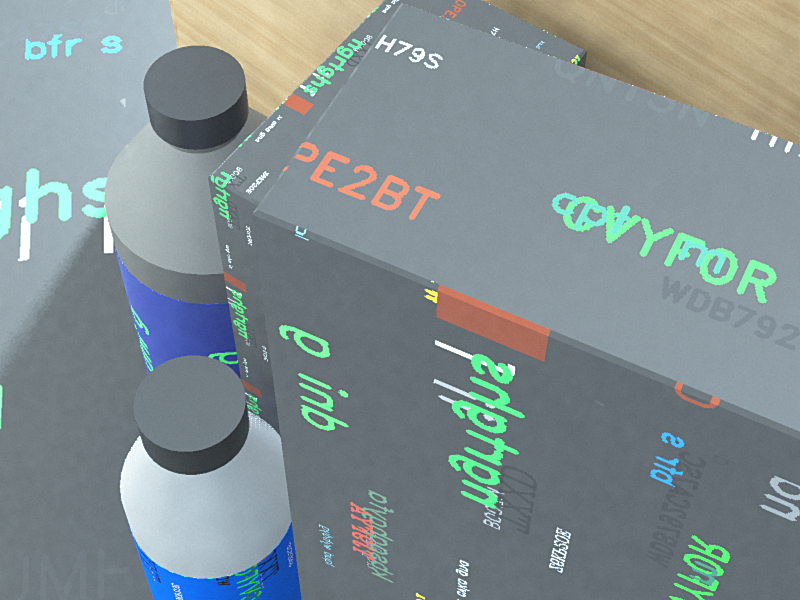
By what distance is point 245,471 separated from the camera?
1.350ft

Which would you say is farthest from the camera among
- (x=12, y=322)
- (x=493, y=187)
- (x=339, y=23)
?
(x=12, y=322)

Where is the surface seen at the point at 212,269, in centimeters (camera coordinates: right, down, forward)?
(-5.8, -0.9, 45.8)

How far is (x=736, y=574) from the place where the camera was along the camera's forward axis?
26.4 centimetres

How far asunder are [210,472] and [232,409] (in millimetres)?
20

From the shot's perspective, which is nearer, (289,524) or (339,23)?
(289,524)

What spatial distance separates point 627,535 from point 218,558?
0.585 ft

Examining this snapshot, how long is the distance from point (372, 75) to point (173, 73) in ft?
0.615

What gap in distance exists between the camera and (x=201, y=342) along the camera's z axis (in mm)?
491

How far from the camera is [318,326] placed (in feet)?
0.873

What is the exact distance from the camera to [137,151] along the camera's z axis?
460mm

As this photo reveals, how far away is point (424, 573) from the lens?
32.9 cm

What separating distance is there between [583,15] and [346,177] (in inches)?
7.86

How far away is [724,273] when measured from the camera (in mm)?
240

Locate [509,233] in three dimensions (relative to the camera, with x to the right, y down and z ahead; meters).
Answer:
(0.018, -0.011, 0.244)

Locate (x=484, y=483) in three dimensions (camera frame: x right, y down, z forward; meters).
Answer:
(0.016, 0.035, 0.283)

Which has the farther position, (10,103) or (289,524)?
(10,103)

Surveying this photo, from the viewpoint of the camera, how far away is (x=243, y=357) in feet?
1.528

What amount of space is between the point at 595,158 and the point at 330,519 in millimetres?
117

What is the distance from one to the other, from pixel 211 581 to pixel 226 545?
0.020 meters

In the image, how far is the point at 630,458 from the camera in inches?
9.87

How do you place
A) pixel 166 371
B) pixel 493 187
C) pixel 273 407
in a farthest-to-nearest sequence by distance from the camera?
pixel 273 407 → pixel 166 371 → pixel 493 187
